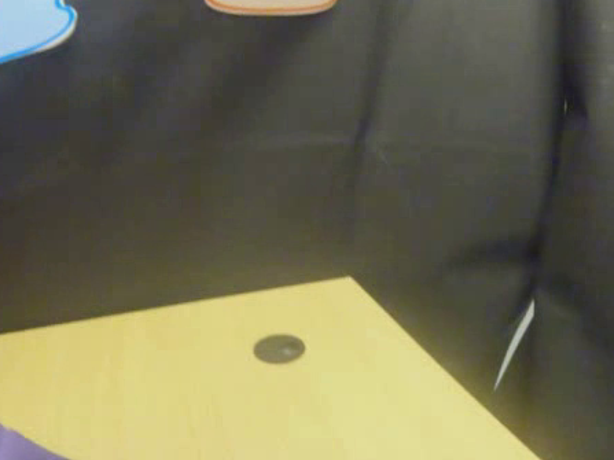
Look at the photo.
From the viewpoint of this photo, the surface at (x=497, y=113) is 554 millimeters away.
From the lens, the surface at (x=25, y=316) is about 514 millimeters away.
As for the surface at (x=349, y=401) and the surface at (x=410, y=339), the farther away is the surface at (x=410, y=339).
